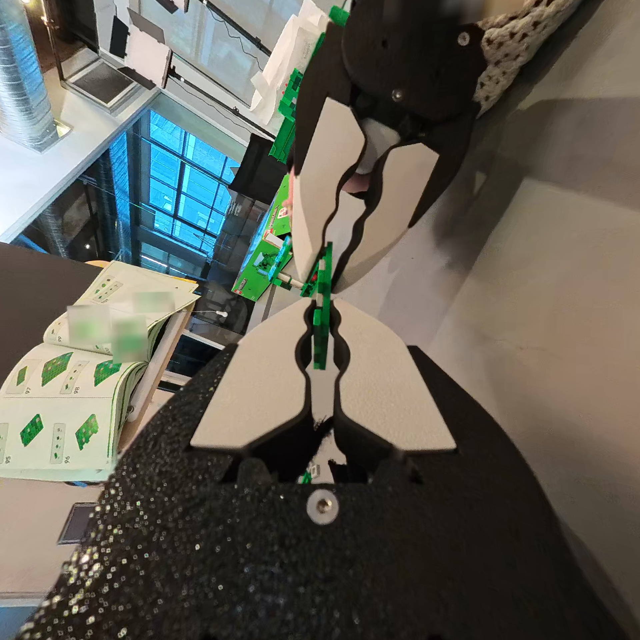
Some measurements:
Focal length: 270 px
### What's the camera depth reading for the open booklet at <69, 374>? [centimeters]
40.4 centimetres

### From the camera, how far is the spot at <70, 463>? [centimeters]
37.5 centimetres

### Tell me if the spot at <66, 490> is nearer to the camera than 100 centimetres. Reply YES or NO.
NO

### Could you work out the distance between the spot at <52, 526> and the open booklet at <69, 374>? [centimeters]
367.2 centimetres

